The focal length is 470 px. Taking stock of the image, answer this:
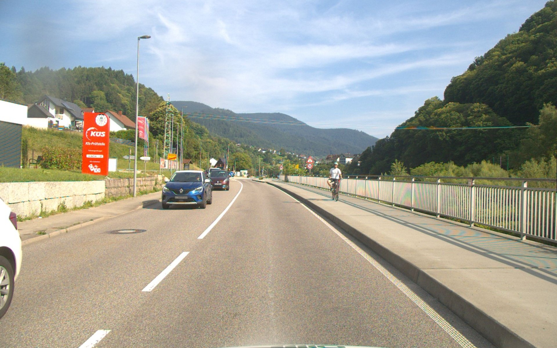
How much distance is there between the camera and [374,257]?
8477 mm

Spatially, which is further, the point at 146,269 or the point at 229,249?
the point at 229,249

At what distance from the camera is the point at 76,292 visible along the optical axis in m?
5.98

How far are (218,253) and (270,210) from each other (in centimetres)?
1001

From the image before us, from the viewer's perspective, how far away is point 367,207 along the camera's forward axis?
17942mm

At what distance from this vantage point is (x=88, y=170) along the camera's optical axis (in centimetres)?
2362

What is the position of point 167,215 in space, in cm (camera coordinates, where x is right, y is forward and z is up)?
(-415, 1679, -150)

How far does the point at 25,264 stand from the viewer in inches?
210

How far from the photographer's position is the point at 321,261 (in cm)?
807

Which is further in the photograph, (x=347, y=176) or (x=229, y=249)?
(x=347, y=176)

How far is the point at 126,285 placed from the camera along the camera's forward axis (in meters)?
6.31

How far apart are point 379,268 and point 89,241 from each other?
6.56 m

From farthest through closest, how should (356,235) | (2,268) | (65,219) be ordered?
1. (65,219)
2. (356,235)
3. (2,268)

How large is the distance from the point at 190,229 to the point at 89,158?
1355cm

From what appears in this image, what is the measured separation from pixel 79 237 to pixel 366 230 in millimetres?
6740

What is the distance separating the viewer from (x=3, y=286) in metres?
4.82

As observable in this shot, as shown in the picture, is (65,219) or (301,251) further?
(65,219)

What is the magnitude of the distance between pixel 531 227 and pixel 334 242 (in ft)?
13.0

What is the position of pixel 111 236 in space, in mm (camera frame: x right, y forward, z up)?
(-4133, 11270, -1493)

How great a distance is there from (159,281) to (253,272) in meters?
1.37

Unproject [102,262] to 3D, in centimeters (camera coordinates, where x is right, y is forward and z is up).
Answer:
(-312, 808, -149)

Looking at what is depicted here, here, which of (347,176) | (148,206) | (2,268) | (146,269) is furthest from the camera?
(347,176)

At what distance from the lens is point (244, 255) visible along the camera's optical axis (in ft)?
28.4
